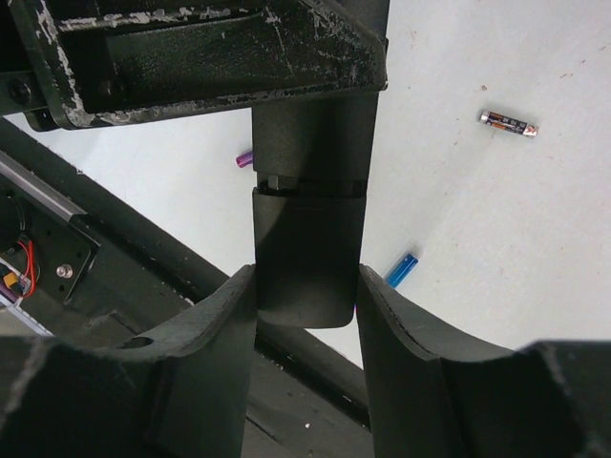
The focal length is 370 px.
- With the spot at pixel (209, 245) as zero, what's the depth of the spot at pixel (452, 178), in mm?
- I'd say -45mm.
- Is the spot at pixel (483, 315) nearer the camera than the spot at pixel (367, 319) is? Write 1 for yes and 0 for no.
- 0
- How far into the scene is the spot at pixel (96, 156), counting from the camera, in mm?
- Maybe 360mm.
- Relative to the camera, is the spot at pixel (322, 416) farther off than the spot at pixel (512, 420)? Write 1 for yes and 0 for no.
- 1
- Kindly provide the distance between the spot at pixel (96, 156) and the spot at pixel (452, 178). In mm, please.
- Roughly 328mm.
